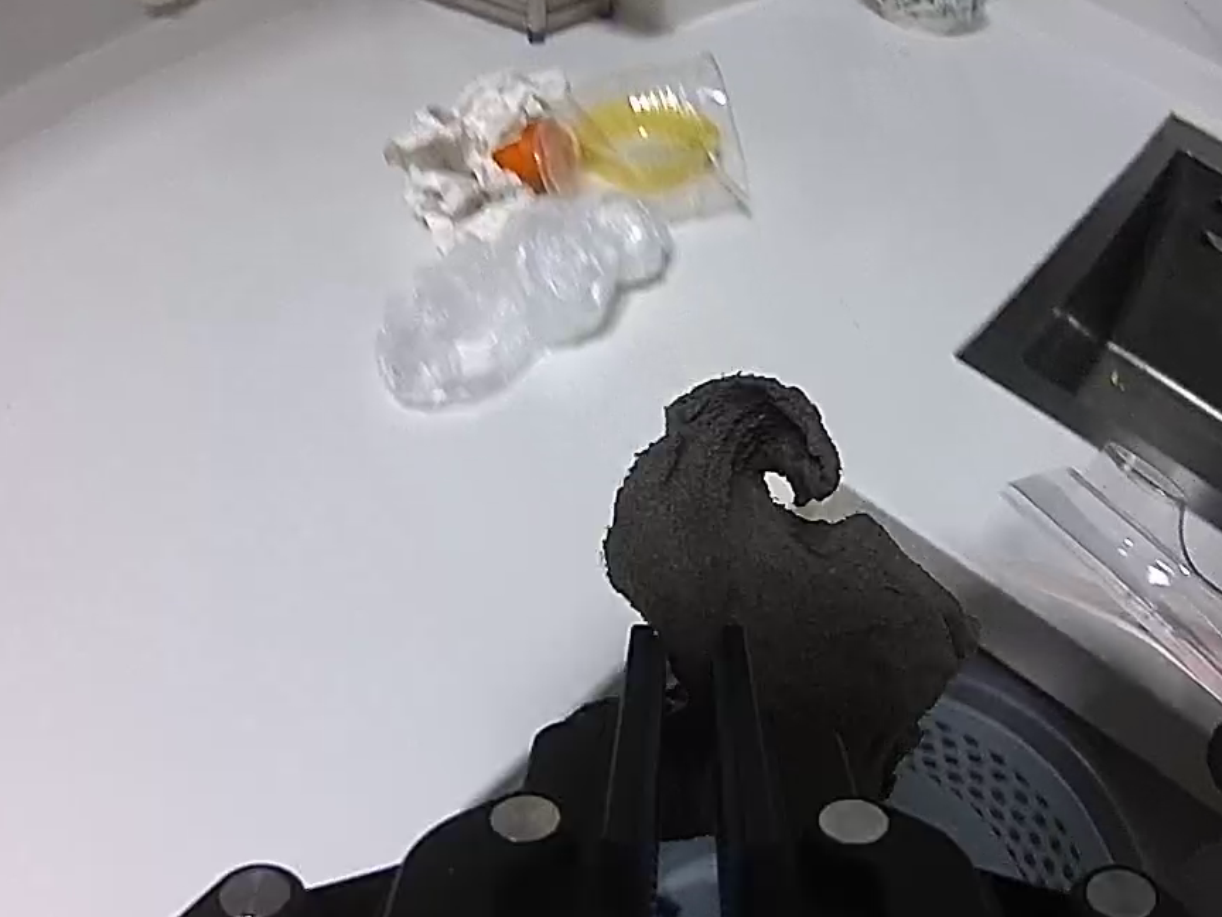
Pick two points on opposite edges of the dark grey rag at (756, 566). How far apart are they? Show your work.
True size ≈ 6.2 cm
Edge pixels: (661, 437), (899, 760)
Size in the image = sqrt((899 - 661)^2 + (760 - 437)^2) = 401 px
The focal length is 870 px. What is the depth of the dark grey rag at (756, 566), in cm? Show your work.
Depth = focal length * true size / size in the image = 870 * 6.2 / 401 = 13.5 cm
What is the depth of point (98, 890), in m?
0.19
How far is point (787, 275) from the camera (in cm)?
40.1
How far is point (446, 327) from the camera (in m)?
0.35
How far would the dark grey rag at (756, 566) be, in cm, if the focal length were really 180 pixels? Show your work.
Depth = focal length * true size / size in the image = 180 * 6.2 / 401 = 2.8 cm
